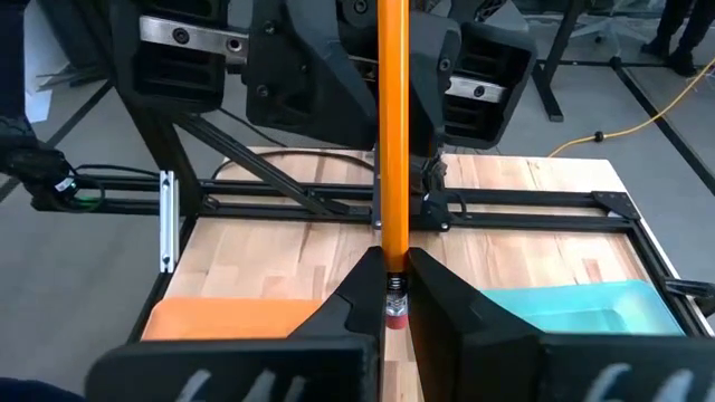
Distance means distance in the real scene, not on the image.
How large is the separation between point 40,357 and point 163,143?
134.6 cm

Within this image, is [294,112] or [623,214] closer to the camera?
[294,112]

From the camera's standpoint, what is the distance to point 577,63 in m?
2.771

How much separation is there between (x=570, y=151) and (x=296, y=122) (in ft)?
7.446

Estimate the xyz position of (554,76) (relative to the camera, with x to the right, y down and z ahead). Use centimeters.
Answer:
(139.8, -92.3, 264.8)

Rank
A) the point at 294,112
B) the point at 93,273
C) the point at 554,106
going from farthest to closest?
the point at 554,106 → the point at 93,273 → the point at 294,112

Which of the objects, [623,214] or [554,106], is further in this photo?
[554,106]

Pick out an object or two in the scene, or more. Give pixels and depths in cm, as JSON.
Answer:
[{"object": "orange pencil", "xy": [390, 133], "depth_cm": 9.7}]

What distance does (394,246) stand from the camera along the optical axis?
10.1 centimetres

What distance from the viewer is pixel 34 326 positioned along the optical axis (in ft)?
4.473

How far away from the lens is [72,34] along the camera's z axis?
232.4cm

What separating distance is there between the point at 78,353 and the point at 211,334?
121.6 cm

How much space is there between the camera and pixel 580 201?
2.078 feet

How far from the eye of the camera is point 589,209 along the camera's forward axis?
0.630 metres

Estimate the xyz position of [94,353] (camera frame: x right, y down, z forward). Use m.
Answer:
(-0.982, 0.550, 1.297)

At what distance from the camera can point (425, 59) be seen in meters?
0.158

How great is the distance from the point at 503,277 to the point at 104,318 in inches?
59.69

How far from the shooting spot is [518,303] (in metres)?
0.516
